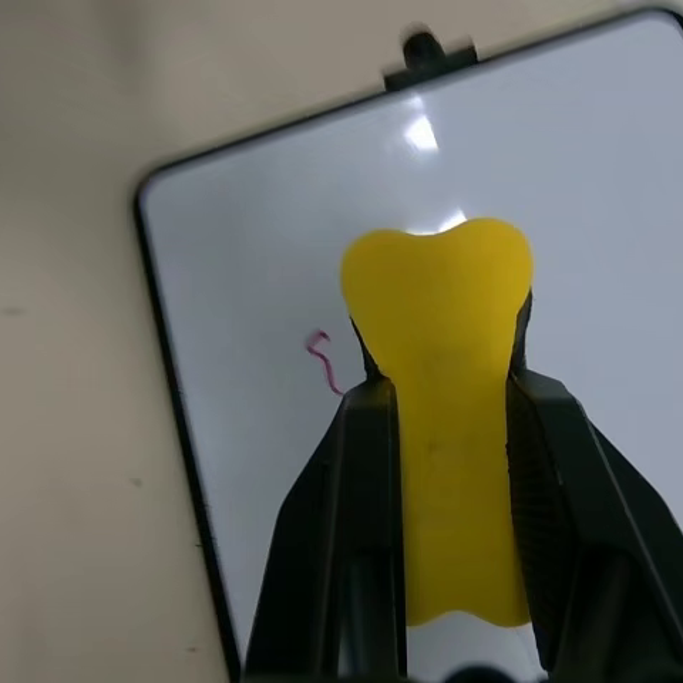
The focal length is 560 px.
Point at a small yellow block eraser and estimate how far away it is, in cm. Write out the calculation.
Position in the image: (438, 355)
Edges: (436, 234), (436, 618)
Size in the image = 618 − 234 = 384 px
Physical size ≈ 6.4 cm
Depth = focal length × physical size / size in the image = 560 × 6.4 / 384 = 9.3 cm
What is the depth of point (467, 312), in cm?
9.7
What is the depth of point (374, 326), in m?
0.098
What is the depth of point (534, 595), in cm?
7.5
